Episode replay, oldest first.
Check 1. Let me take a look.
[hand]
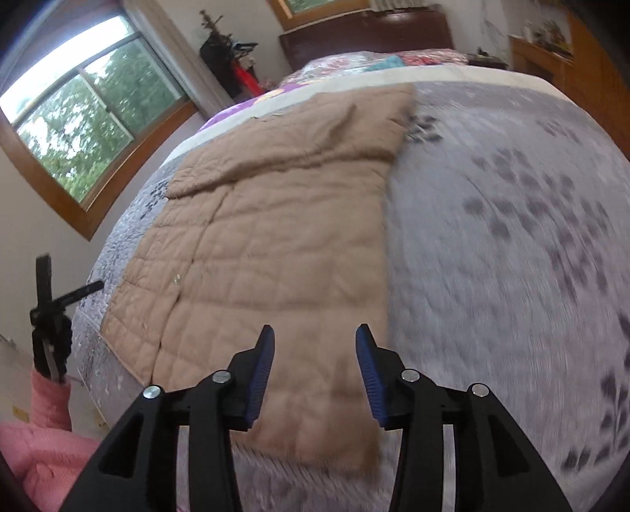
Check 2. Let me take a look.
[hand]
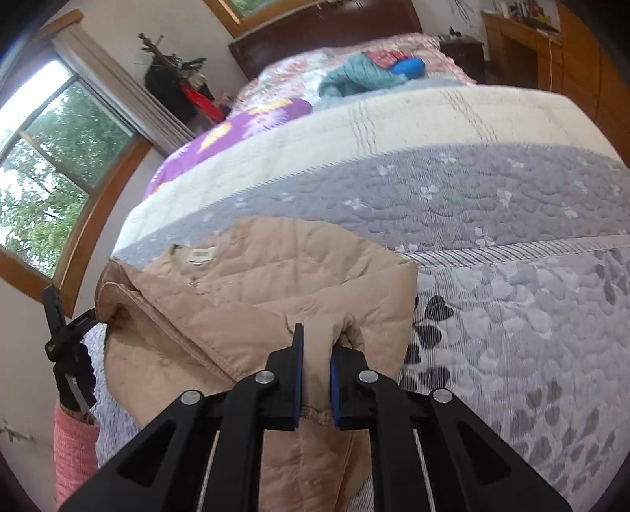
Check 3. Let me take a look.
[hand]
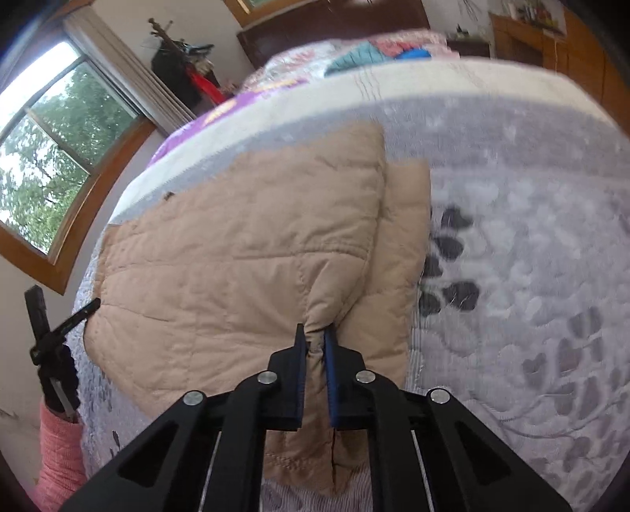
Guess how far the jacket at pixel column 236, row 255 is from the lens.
~156 millimetres

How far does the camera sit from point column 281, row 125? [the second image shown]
~441 millimetres

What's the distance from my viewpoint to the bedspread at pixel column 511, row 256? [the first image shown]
~150 millimetres

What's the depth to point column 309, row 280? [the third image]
~123 millimetres

